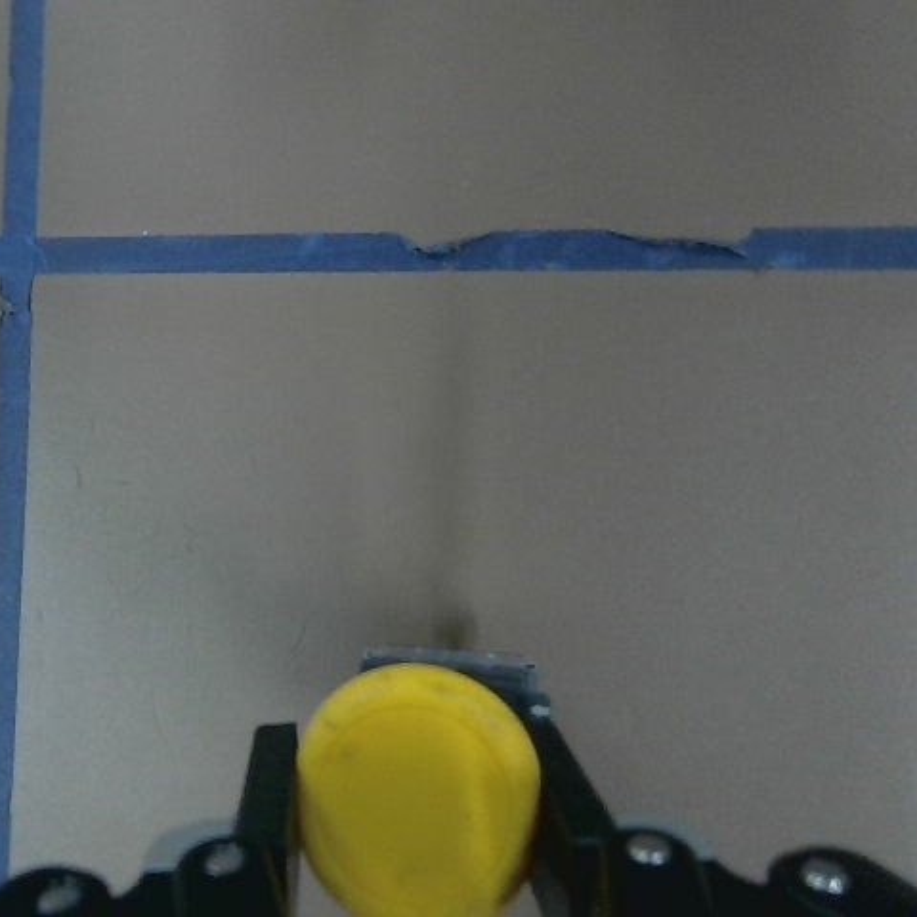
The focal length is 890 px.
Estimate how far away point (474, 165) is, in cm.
22.2
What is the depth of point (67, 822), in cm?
24.0
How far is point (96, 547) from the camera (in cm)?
23.9
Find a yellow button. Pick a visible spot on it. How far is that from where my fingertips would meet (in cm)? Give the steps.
Where the fingertips would meet: at (406, 781), depth ~ 16.0 cm
Yellow button: at (419, 768), depth ~ 13.3 cm
Forward = object depth - fingertip depth = 13.3 - 16.0 = -2.7 cm
Right of the fingertips ~ 0.0 cm
Down from the fingertips ~ -1.2 cm
Straight-line distance = sqrt(forward**2 + right**2 + down**2) = sqrt((-2.7)**2 + 0.0**2 + (-1.2)**2) = 3.0 cm
